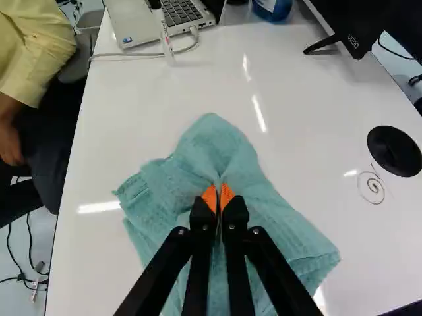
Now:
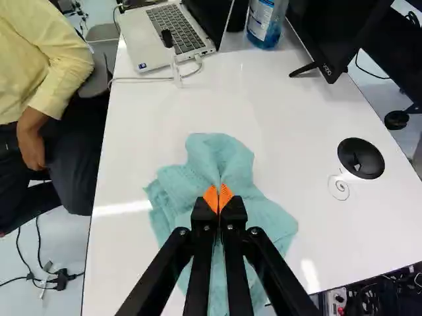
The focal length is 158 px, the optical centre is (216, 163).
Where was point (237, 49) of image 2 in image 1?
[241, 22]
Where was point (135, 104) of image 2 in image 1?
[117, 85]
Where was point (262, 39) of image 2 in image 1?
[271, 9]
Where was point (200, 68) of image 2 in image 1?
[197, 43]
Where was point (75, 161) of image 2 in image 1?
[56, 155]
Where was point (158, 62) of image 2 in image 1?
[146, 37]
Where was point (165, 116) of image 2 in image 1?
[154, 99]
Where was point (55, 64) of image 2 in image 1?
[30, 42]
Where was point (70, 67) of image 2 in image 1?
[48, 46]
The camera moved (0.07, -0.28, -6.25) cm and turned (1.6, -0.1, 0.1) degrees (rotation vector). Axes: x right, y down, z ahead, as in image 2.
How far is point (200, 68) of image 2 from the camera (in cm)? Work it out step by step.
Same point in image 1: (197, 43)
Lens distortion: small
With the camera's turn undone = (197, 43) rotated by (-1.6, 0.1, -0.1) degrees = (197, 50)
Disparity in y = 50 - 68 = -18 px
Pixels from centre = 50 - 163 = -113 px
Depth = (focal length * move down - pixels from centre * move ahead) / disparity = (158 * (-0.28) - (-113) * (-6.25)) / (-18) = (-44.24 - 706.25) / (-18) = -750.49 / (-18) = 41.7 cm
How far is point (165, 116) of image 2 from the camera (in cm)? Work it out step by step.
Same point in image 1: (154, 99)
Lens distortion: small
With the camera's turn undone = (154, 99) rotated by (-1.6, 0.1, -0.1) degrees = (155, 104)
Disparity in y = 104 - 116 = -12 px
Pixels from centre = 104 - 163 = -59 px
Depth = (focal length * move down - pixels from centre * move ahead) / disparity = (158 * (-0.28) - (-59) * (-6.25)) / (-12) = (-44.24 - 368.75) / (-12) = -412.99 / (-12) = 34.4 cm
